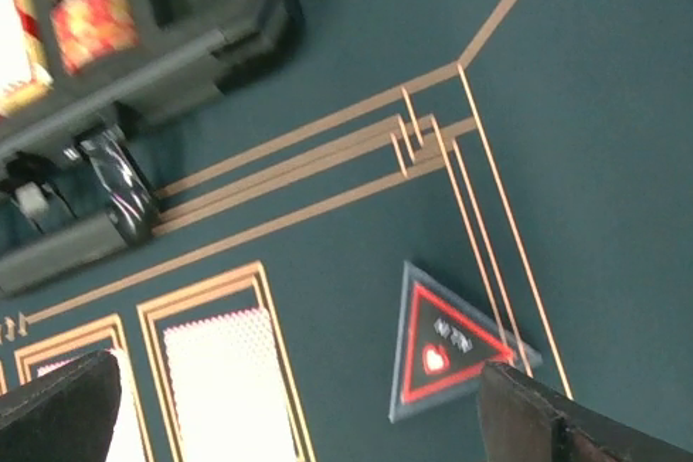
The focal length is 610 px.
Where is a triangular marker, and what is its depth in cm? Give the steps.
Location: (441, 343)
Endpoints: (395, 341), (515, 353)
Size in the image = √((515 - 395)² + (353 - 341)²) = 121 px
Real size ≈ 5.3 cm
Depth = focal length × real size / size in the image = 610 × 5.3 / 121 = 26.7 cm
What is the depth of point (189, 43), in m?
0.270
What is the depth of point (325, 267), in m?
0.300
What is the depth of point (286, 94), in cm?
31.1
